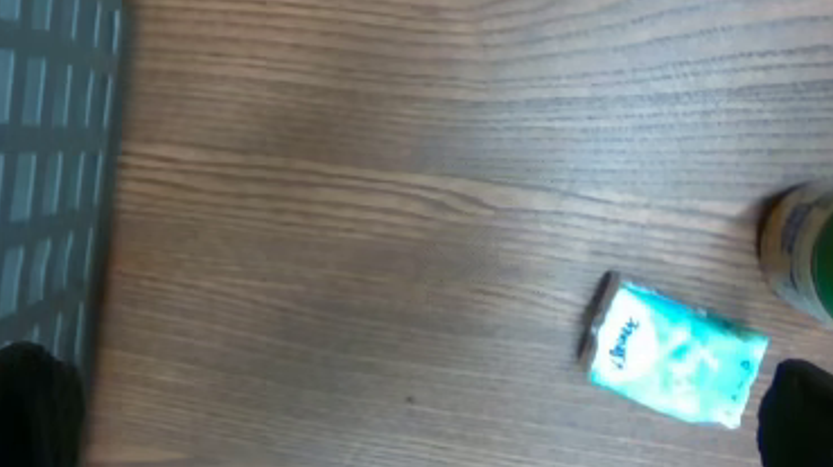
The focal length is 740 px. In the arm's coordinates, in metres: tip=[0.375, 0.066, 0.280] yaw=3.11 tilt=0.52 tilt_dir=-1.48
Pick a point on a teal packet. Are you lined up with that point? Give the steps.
Teal packet: at (669, 355)
Going straight down, the gripper lands at: (448, 227)
Error right in the image ≈ 0.105 m
Error up in the image ≈ -0.056 m
Image right, in the arm's axes = (cos(yaw), sin(yaw)) = (cos(3.11), sin(3.11)) = (-1.000, 0.032)
Image up, in the arm's axes = (-sin(yaw), cos(yaw)) = (-0.032, -1.000)
Move = error right × image right + error up × image up = 0.105 × (-1.000, 0.032) + (-0.056) × (-0.032, -1.000) = (-0.103, 0.059) m
New position = tip + move = (0.375, 0.066) + (-0.103, 0.059) = (0.272, 0.125) m
Distance to move = √((-0.103)² + 0.059²) = 0.119 m
Lined up (within 0.02 m)? 0.119 ≥ 0.02, so no
